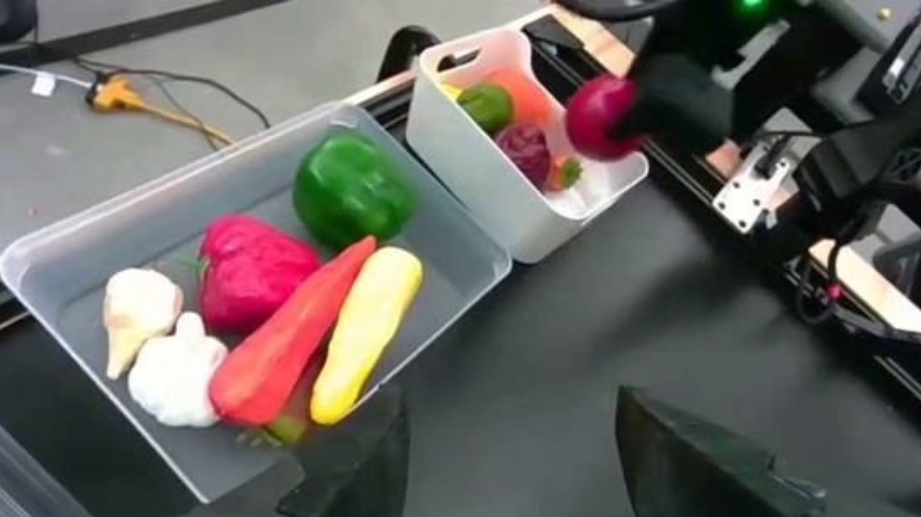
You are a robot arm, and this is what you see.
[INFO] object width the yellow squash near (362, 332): 3.3 cm
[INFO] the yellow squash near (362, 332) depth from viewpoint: 33.4 cm
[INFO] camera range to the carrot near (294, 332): 32.2 cm
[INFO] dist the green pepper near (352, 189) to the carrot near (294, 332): 11.4 cm
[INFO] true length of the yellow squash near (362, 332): 12.1 cm
